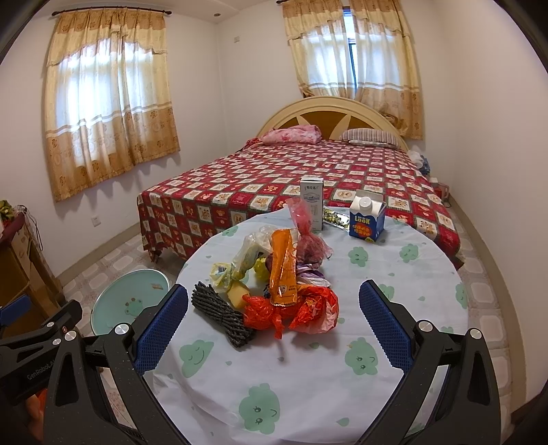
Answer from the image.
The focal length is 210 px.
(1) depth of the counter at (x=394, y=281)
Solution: 1.1 feet
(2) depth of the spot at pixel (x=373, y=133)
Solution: 6.0 feet
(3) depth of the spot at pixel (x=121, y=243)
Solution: 5.8 feet
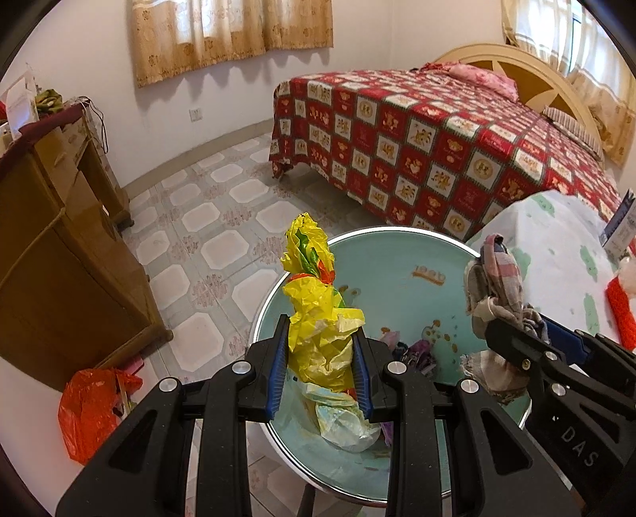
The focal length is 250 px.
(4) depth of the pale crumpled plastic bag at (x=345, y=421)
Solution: 0.7 feet
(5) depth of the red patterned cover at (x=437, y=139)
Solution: 1.7 feet
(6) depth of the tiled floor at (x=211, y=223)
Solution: 3.6 feet
